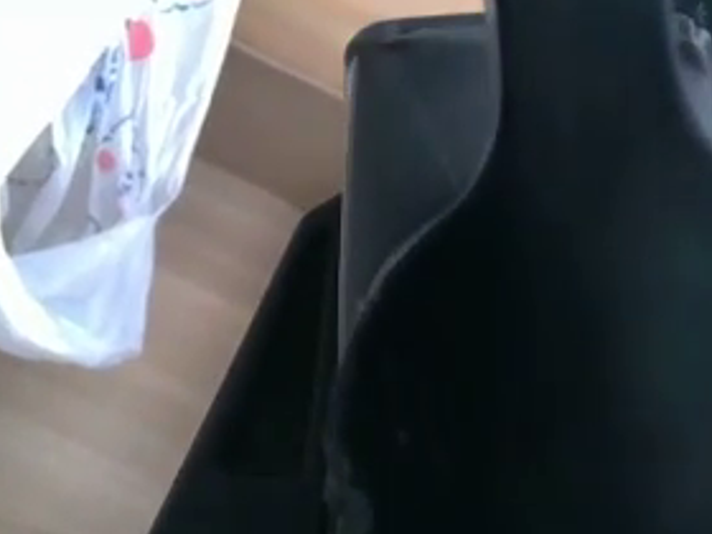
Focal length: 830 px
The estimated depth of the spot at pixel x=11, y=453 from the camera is 560 mm.
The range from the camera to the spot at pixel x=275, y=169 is 866 mm.
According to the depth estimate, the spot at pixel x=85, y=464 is 577 mm from the camera.
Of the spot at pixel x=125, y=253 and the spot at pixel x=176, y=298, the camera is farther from the spot at pixel x=176, y=298.
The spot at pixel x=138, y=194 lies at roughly 559 mm from the camera.
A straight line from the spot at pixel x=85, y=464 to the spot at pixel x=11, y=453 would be 47 mm long.
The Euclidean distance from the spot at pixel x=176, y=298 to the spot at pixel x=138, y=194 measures 175 mm.
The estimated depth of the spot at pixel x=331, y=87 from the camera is 818 mm.
